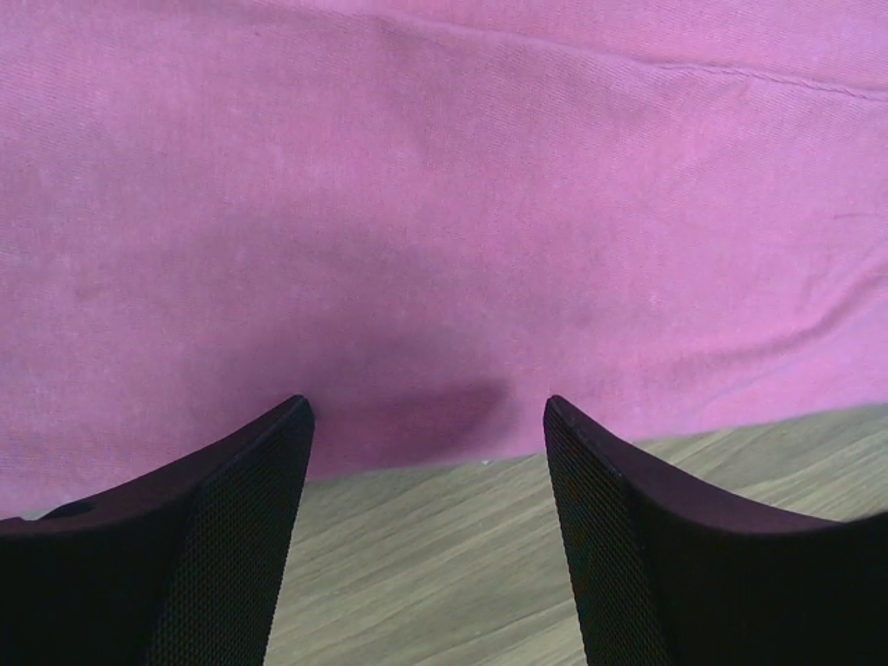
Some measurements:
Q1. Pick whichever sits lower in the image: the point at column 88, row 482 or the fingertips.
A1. The point at column 88, row 482

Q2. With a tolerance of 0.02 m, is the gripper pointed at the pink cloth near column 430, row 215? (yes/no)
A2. No

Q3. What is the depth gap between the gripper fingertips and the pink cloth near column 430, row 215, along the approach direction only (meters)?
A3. Approx. 0.038 m

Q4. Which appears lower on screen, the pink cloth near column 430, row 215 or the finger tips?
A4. The finger tips

